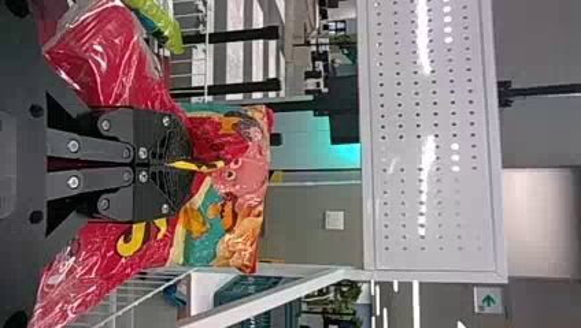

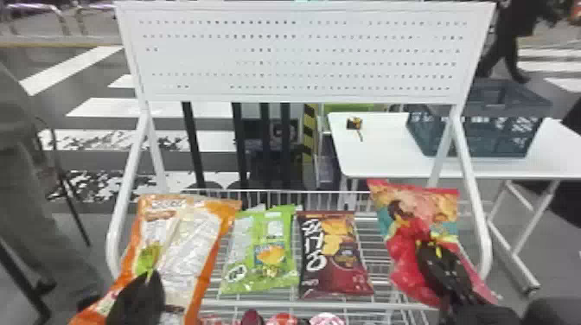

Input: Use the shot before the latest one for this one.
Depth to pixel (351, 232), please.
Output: Around 1.95 meters.
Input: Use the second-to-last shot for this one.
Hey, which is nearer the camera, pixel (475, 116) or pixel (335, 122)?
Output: Pixel (475, 116) is in front.
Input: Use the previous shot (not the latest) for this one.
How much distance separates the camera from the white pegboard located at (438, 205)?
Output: 0.42 meters.
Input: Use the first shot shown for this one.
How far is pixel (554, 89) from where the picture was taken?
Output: The camera is 1.16 meters from pixel (554, 89).
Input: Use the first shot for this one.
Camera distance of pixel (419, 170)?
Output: Somewhere near 0.43 meters.
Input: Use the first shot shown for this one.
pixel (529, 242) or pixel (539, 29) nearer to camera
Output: Pixel (529, 242), I think.
